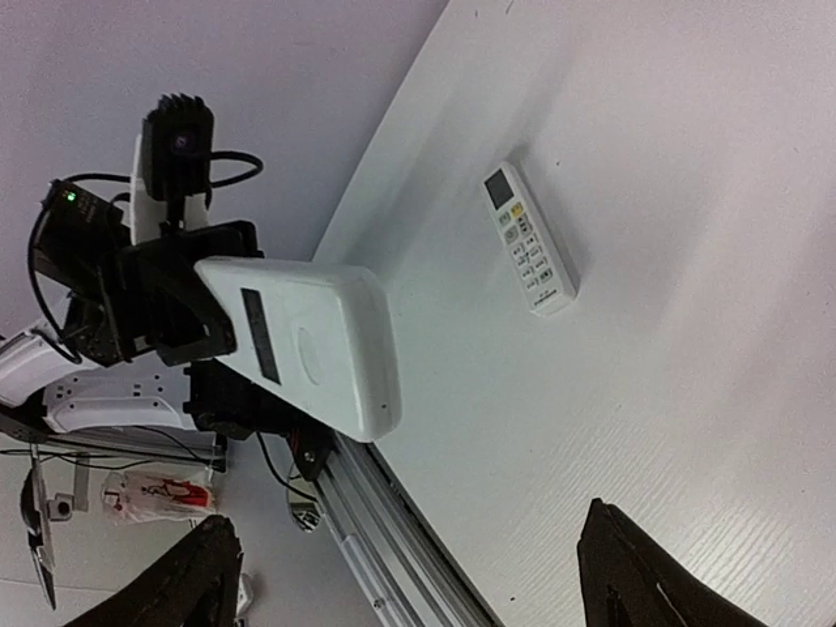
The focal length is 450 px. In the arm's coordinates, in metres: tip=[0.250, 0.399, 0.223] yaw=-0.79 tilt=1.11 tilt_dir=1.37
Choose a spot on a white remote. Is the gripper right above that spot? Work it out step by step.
White remote: at (546, 286)
Where the gripper would land: (677, 482)
Gap right in the image: about -0.071 m
Gap up in the image: about 0.152 m
Image right, in the arm's axes = (cos(yaw), sin(yaw)) = (cos(-0.79), sin(-0.79)) = (0.704, -0.710)
Image up, in the arm's axes = (-sin(yaw), cos(yaw)) = (0.710, 0.704)
Move = gap right * image right + gap up * image up = -0.071 * (0.704, -0.710) + 0.152 * (0.710, 0.704) = (0.058, 0.157) m
New position = tip + move = (0.250, 0.399) + (0.058, 0.157) = (0.308, 0.556) m
Length of the move = sqrt(0.058^2 + 0.157^2) = 0.167 m
Lined up (within 0.02 m)? 0.167 >= 0.02, so no
